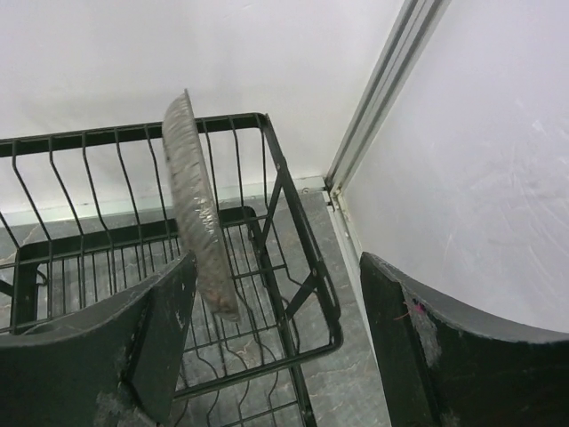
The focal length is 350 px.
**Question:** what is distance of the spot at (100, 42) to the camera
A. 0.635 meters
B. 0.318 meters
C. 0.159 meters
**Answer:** B. 0.318 meters

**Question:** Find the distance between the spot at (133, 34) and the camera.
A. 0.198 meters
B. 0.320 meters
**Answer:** B. 0.320 meters

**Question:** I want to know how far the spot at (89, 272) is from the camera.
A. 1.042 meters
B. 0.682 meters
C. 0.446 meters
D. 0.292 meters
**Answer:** C. 0.446 meters

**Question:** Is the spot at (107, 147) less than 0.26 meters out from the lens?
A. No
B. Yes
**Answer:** A. No

